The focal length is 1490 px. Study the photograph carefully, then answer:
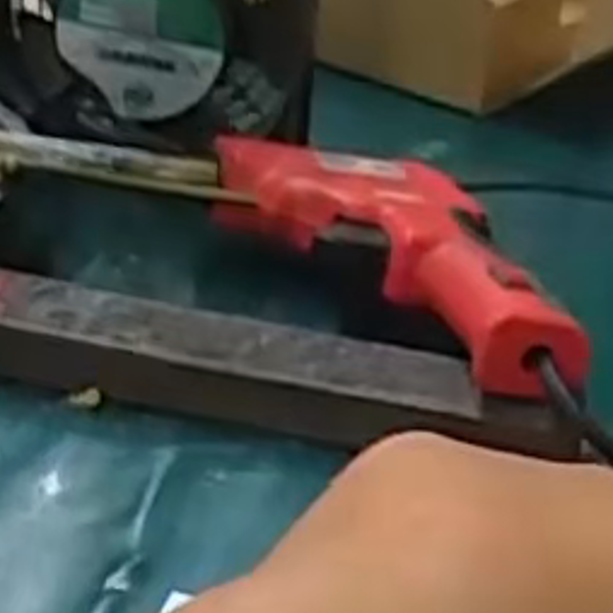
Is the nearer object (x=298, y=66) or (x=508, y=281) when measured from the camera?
(x=508, y=281)

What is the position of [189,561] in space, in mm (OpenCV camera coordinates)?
(-29, 63, 364)

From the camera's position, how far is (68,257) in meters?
0.554

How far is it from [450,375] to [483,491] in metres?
0.230

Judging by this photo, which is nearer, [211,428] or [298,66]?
[211,428]

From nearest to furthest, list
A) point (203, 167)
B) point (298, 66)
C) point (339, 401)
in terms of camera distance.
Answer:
point (339, 401) → point (203, 167) → point (298, 66)

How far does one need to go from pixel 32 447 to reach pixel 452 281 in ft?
0.436

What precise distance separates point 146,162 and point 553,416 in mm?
163

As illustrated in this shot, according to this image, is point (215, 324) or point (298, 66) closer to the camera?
point (215, 324)

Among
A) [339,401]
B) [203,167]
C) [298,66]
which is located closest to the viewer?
[339,401]

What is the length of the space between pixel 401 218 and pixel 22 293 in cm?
12.0

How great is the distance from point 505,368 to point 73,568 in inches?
5.10

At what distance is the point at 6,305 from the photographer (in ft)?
1.415

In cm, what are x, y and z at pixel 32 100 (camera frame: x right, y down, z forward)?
(-10.1, -7.6, 55.1)

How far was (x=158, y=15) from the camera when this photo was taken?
0.517 meters

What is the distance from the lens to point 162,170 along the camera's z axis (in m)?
0.482

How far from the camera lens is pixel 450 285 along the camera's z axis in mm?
445

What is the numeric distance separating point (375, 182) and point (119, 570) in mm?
186

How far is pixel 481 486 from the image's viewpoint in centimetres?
19.2

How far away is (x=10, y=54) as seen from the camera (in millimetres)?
558

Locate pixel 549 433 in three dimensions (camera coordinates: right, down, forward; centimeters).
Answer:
(6.6, 3.4, 40.4)

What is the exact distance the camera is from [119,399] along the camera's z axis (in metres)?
0.425

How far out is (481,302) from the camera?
1.417 feet
